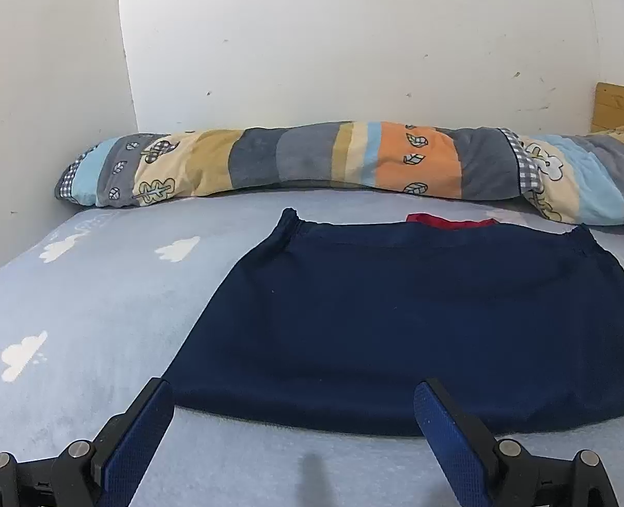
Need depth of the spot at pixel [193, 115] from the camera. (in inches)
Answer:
~44 in
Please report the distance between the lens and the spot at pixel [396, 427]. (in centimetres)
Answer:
~17 cm
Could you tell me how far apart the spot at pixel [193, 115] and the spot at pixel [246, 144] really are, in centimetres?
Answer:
~64 cm
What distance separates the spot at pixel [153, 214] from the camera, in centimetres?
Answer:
~65 cm
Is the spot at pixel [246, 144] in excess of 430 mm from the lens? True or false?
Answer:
true
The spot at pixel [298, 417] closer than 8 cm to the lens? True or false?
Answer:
false
